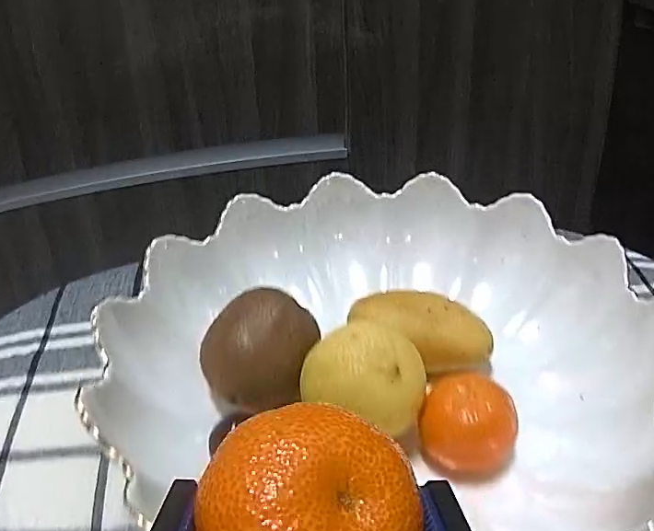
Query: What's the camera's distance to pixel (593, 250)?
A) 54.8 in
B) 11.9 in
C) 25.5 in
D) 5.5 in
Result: B
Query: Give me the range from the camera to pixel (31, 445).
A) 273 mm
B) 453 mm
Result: A
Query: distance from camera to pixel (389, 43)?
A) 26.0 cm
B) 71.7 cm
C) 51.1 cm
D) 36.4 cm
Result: B
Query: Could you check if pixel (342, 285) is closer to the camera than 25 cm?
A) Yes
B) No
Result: B
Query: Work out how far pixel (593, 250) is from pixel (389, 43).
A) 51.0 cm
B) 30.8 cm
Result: A
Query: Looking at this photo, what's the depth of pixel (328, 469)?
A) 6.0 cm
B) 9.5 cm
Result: B
